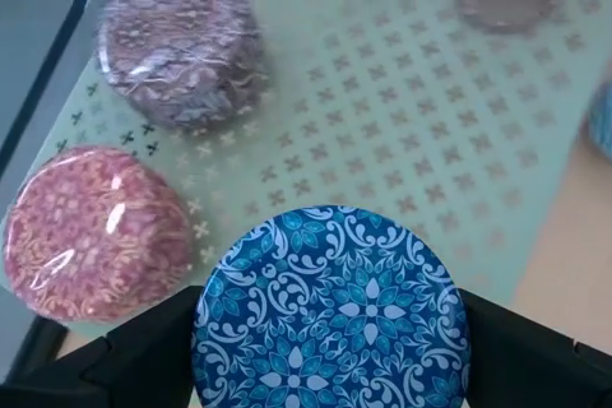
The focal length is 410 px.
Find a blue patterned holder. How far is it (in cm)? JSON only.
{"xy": [330, 343], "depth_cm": 8.8}
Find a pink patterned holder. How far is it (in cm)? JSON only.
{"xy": [96, 235], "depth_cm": 13.5}
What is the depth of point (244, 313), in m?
0.09
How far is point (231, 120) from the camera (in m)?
0.18
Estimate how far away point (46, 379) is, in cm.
5.9
